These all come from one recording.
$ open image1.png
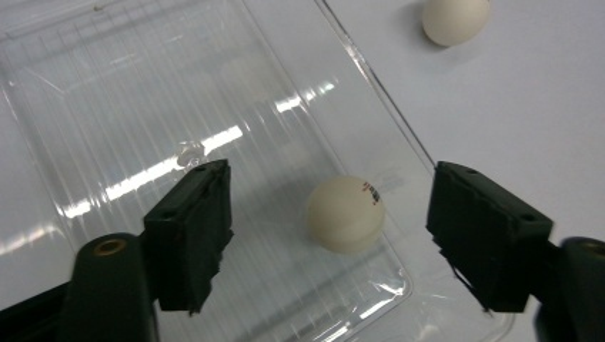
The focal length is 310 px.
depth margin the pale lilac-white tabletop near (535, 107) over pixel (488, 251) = 6 inches
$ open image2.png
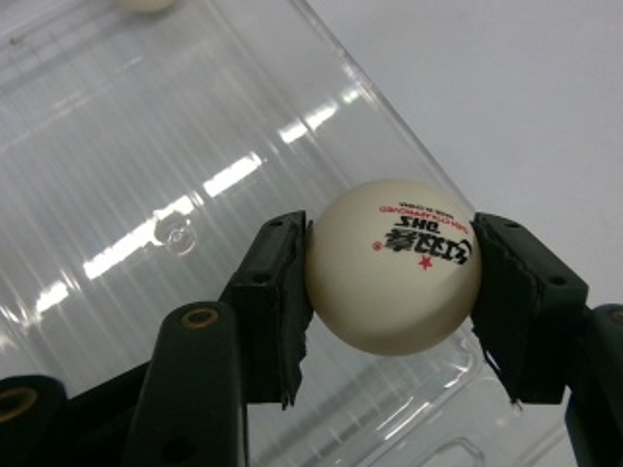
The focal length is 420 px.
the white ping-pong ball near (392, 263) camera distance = 3 inches
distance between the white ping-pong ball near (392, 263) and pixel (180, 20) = 7 inches
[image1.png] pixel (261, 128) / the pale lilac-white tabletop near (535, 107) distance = 8 inches
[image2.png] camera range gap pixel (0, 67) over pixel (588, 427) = 6 inches
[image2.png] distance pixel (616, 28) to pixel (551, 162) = 3 inches
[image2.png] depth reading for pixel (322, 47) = 8 inches
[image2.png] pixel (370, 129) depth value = 8 inches
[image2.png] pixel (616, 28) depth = 8 inches
